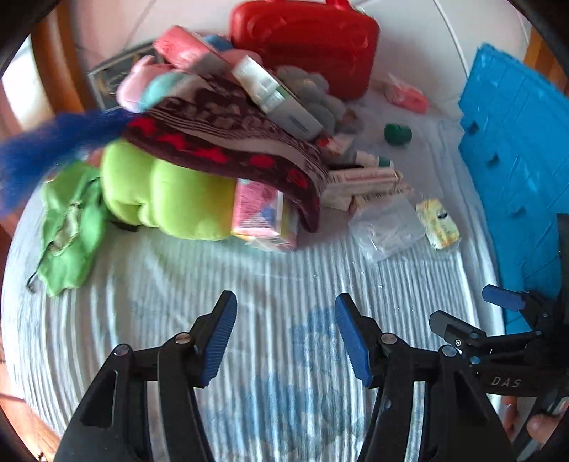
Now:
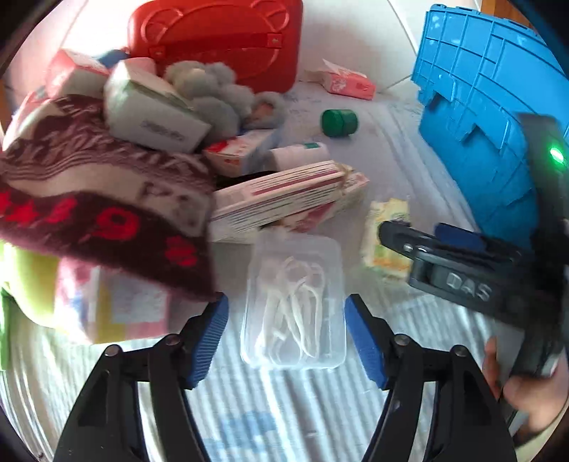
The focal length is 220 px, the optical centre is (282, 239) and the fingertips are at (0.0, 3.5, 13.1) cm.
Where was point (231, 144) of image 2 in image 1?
[331, 142]
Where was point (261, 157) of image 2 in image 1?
[350, 155]
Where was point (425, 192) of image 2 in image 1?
[452, 196]
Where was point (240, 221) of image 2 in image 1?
[334, 193]
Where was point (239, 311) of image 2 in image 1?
[331, 244]
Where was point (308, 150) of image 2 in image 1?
[378, 155]
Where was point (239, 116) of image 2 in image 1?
[335, 121]
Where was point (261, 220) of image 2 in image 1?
[345, 196]
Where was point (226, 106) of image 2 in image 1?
[330, 113]
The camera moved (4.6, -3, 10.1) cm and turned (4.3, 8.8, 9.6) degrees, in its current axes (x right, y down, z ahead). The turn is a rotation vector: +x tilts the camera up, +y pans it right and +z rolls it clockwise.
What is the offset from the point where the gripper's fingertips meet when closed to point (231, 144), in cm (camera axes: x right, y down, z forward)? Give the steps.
Match in image 1: (331, 142)
Lens distortion: too large to triangulate
Depth by eye ≈ 18.3 cm
Right of the camera ≈ -4.7 cm
Down from the camera ≈ -8.6 cm
Offset = (right, down, depth) - fingertips = (-4.7, -8.6, 18.3) - (0.0, 3.5, 13.1) = (-4.7, -12.1, 5.2) cm
Between the fingers? no
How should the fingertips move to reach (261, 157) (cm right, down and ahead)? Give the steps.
Match in image 1: (350, 155)
Lens distortion: too large to triangulate
Depth by eye ≈ 20.1 cm
Right of the camera ≈ -2.0 cm
Down from the camera ≈ -8.0 cm
Offset = (right, down, depth) - fingertips = (-2.0, -8.0, 20.1) - (0.0, 3.5, 13.1) = (-2.0, -11.5, 7.0) cm
Between the fingers? no
